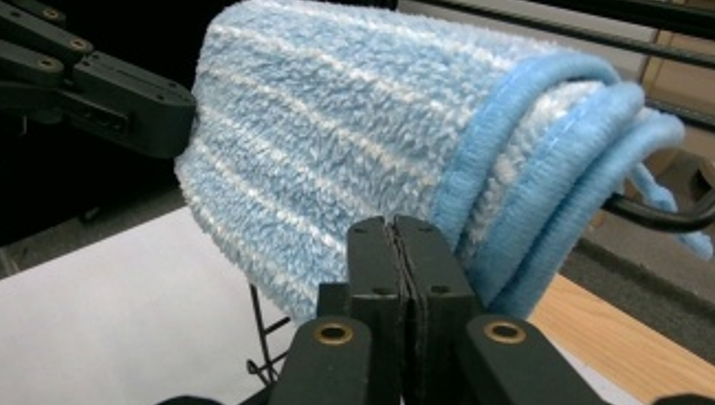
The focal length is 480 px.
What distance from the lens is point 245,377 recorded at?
36.5 cm

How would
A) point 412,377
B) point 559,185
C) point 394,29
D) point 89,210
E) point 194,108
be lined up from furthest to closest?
1. point 89,210
2. point 194,108
3. point 394,29
4. point 559,185
5. point 412,377

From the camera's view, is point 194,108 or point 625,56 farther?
point 625,56

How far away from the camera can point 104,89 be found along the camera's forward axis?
0.527 feet

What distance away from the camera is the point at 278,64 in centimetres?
15.4

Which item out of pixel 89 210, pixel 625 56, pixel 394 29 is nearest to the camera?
pixel 394 29

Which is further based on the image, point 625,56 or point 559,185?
point 625,56

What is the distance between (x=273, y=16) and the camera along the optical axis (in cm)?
16.3

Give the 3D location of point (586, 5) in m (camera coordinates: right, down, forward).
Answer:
(0.445, -0.383, 0.954)

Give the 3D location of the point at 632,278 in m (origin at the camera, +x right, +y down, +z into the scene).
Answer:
(0.758, 0.210, 1.323)

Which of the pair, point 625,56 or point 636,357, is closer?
point 636,357

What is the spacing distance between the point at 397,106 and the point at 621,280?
4.608 feet

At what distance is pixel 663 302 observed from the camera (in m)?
1.250

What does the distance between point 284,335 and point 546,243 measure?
0.320 m

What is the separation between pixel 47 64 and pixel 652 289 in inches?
57.83

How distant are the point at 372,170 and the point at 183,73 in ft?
4.452

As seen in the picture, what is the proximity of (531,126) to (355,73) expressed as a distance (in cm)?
5.1

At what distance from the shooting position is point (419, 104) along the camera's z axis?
0.124m

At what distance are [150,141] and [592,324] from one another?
1.342 ft

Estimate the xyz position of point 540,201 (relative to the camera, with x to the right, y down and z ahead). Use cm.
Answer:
(4.1, 0.0, 10.9)

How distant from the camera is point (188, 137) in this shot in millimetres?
179

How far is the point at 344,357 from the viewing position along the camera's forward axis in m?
0.061

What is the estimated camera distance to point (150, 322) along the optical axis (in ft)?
1.339
